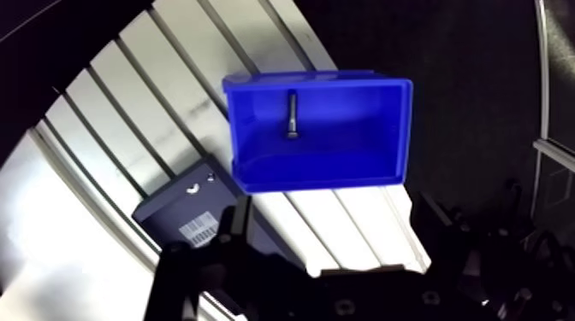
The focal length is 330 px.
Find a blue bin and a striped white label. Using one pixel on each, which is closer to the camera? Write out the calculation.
Blue bin: pixel (346, 153), depth ≈ 35.2 cm
Striped white label: pixel (198, 230), depth ≈ 40.0 cm
Compare the depths: 35.2 < 40.0
Closer to the camera: blue bin
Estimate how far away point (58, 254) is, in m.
0.42
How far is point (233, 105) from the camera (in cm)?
30.5
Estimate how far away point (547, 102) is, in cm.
124.6
